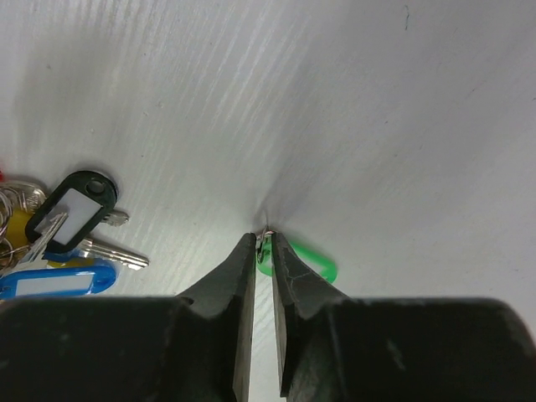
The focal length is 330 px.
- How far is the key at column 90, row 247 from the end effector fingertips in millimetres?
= 81
